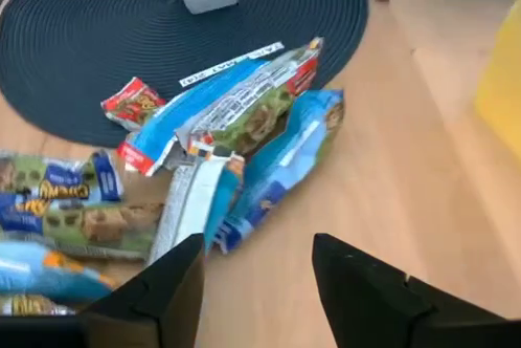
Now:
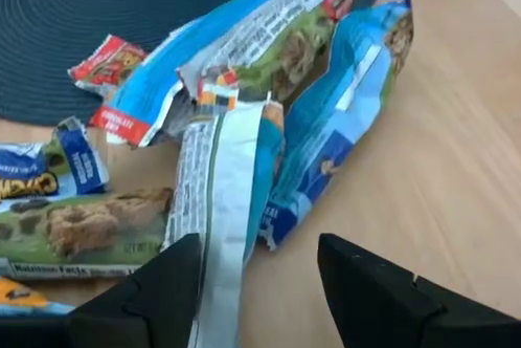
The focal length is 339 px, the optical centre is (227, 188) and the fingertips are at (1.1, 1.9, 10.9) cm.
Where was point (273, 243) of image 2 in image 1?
[225, 249]
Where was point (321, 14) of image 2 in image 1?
[285, 90]
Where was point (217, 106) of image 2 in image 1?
[197, 156]
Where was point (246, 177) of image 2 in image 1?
[204, 207]
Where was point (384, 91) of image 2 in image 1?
[318, 153]
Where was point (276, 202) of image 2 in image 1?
[230, 223]
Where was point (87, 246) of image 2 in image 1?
[106, 238]
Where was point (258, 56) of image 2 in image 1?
[233, 120]
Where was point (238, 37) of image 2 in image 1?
[220, 107]
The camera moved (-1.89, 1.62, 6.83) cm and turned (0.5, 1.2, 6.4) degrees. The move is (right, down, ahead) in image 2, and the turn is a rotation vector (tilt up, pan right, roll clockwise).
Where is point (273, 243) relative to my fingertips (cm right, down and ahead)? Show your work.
Same point in image 1: (225, 249)
Lens distortion: small
Corrected for the turn = (225, 249) rotated by (-0.5, -1.2, -6.4) degrees = (225, 252)
Parallax in x = 225 - 273 = -48 px
Pixels from centre = 225 - 227 = -2 px
Depth = (focal length · move right - pixels from centre · move ahead) / parallax = (339 · (-1.89) - (-2) · 6.83) / (-48) = (-640.71 - (-13.66)) / (-48) = -627.05 / (-48) = 13.1 cm
Right of the camera = (x - centre x) · depth / focal length = (273 - 227) · 13.1 / 339 = 1.8 cm
Down from the camera = (y - centre y) · depth / focal length = (243 - 188) · 13.1 / 339 = 2.1 cm
From the fingertips = (right, down, depth) - fingertips = (1.8, 2.1, 13.1) - (1.1, 1.9, 10.9) = (0.7, 0.2, 2.2) cm
Between the fingers? no
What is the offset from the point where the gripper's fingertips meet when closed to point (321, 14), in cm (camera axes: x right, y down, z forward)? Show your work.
Same point in image 1: (285, 90)
Lens distortion: small
Corrected for the turn = (285, 90) rotated by (-0.5, -1.2, -6.4) degrees = (267, 88)
Parallax in y = 88 - 14 = 74 px
Pixels from centre = 88 - 188 = -100 px
Depth = (focal length · move down - pixels from centre · move ahead) / parallax = (339 · 1.62 - (-100) · 6.83) / 74 = (549.18 - (-683)) / 74 = 1232.18 / 74 = 16.7 cm
Right of the camera = (x - centre x) · depth / focal length = (321 - 227) · 16.7 / 339 = 4.6 cm
Down from the camera = (y - centre y) · depth / focal length = (14 - 188) · 16.7 / 339 = -8.6 cm
From the fingertips = (right, down, depth) - fingertips = (4.6, -8.6, 16.7) - (1.1, 1.9, 10.9) = (3.5, -10.5, 5.8) cm
Between the fingers? no
